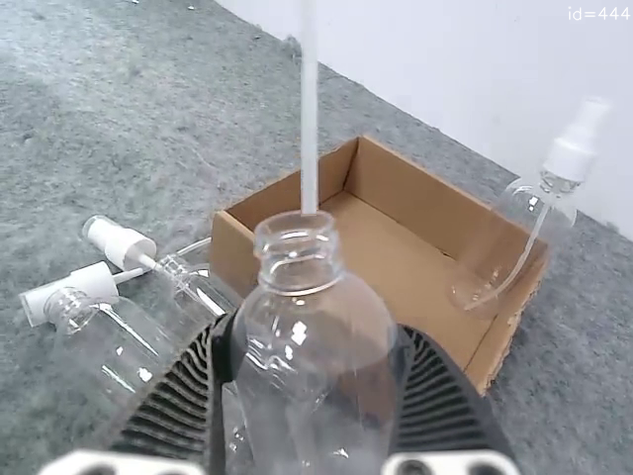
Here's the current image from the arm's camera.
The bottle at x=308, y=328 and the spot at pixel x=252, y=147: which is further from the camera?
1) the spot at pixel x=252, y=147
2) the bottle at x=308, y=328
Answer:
1
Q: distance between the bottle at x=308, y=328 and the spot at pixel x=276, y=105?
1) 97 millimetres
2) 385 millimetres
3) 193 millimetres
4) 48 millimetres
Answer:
2
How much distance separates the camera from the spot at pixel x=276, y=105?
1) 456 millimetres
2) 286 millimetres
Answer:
1
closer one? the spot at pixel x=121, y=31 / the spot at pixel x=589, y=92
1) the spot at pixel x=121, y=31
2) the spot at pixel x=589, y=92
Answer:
2
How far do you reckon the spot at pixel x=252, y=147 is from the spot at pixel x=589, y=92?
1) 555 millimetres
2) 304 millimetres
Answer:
2
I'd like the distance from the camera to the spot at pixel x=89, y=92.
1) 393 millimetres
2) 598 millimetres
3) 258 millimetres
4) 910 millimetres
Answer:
1
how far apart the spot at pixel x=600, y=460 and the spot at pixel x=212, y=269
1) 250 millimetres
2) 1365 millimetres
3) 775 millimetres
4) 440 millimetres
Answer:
1
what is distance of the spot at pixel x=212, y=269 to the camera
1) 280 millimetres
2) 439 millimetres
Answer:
1
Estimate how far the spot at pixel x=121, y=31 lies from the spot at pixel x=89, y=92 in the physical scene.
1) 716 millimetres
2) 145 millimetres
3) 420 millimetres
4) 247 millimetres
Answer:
2
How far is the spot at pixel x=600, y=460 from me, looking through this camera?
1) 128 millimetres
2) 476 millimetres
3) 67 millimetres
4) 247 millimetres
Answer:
4
